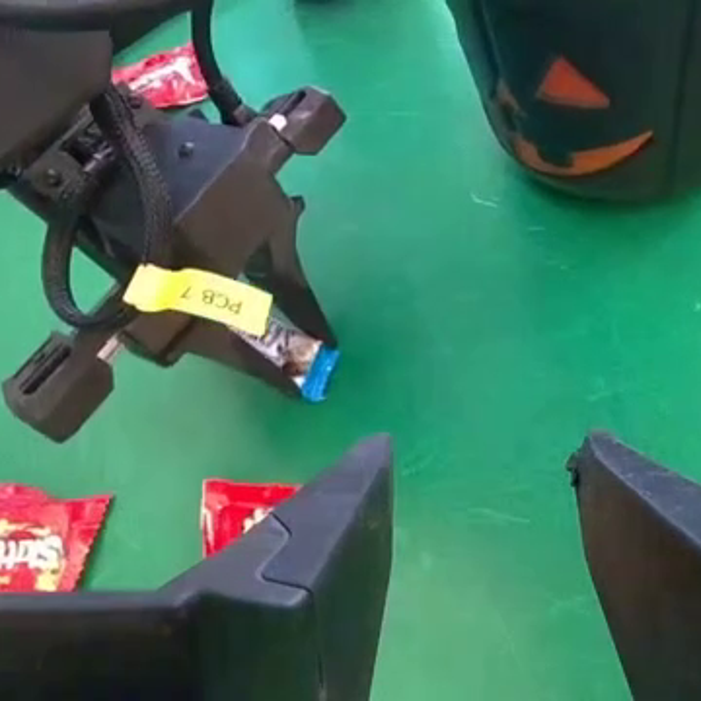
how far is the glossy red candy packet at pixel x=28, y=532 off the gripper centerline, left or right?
206 mm to the left.
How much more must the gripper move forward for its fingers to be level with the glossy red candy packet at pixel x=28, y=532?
Around 157 mm.
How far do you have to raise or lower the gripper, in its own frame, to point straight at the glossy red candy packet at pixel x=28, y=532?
134 mm down.
